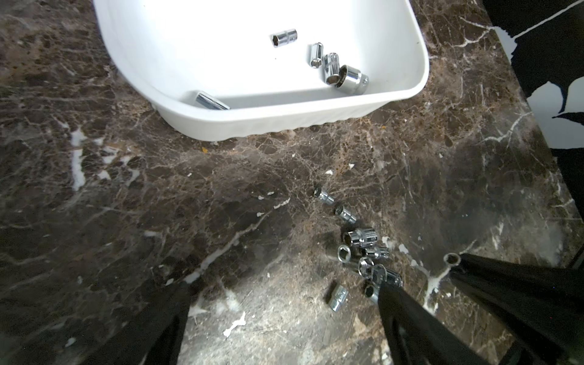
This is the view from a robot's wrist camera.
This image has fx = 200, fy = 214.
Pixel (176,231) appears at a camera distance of 15 cm.
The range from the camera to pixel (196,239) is 15 cm.
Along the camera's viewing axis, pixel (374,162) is 23 cm out.
